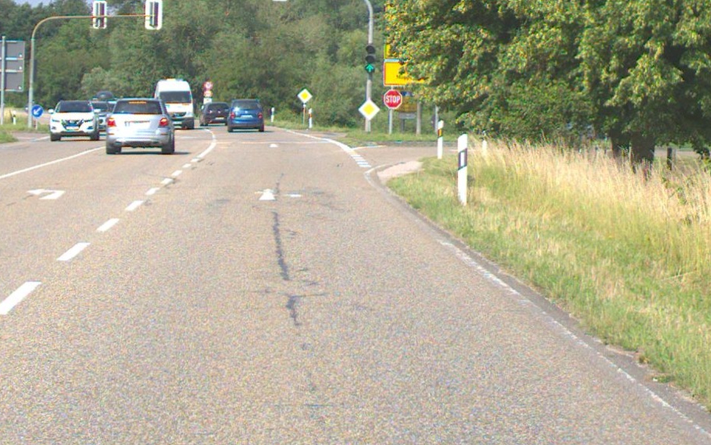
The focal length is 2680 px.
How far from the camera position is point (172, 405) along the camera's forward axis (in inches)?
521

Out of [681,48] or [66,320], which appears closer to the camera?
[66,320]

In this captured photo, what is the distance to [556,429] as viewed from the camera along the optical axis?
12.5m

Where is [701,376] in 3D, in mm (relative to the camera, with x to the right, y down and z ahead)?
(1859, 821, 14507)

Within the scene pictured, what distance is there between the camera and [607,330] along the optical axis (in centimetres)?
1764

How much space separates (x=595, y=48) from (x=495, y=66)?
2.40 meters

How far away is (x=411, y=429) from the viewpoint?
12.4 m

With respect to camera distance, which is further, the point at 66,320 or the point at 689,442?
the point at 66,320

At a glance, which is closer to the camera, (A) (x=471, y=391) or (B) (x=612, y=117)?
(A) (x=471, y=391)

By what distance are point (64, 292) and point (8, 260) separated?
4.11 meters

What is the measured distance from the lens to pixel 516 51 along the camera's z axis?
52.3m

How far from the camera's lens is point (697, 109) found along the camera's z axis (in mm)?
50850

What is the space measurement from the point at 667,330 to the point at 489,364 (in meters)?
1.73

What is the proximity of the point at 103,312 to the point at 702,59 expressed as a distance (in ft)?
122

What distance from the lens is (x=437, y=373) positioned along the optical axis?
14.8 meters

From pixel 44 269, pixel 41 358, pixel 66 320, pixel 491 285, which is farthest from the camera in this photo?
pixel 44 269

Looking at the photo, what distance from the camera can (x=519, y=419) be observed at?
12847 millimetres

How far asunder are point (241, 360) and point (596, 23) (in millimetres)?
35457

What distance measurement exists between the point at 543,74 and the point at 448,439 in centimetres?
3963

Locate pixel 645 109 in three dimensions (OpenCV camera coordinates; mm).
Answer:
(5472, -2114, 50672)

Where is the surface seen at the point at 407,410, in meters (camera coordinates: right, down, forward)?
(0.25, 0.91, 13.13)

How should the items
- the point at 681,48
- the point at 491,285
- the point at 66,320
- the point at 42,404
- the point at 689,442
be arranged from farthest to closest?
the point at 681,48 → the point at 491,285 → the point at 66,320 → the point at 42,404 → the point at 689,442

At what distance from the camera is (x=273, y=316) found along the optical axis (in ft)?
60.6
